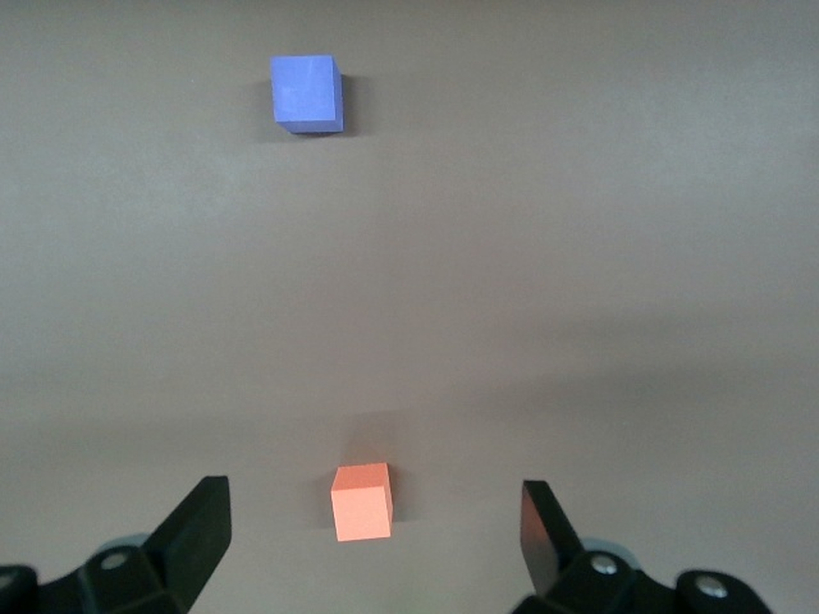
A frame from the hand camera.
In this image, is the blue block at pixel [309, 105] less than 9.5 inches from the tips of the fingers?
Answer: No
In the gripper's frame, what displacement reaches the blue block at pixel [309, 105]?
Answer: Left by 3.4 inches, up by 8.6 inches and forward by 13.5 inches
